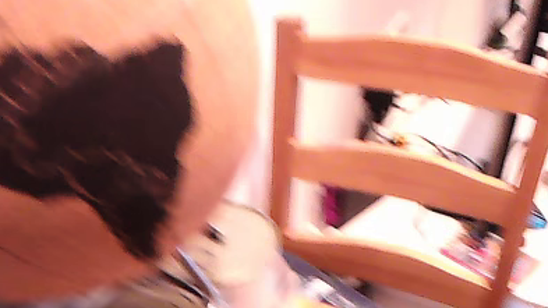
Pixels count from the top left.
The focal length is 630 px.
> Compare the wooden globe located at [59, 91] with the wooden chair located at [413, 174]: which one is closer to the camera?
The wooden globe.
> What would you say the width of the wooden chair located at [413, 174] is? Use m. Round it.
About 0.31 m.
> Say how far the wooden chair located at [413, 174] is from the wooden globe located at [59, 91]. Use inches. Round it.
About 21 in.
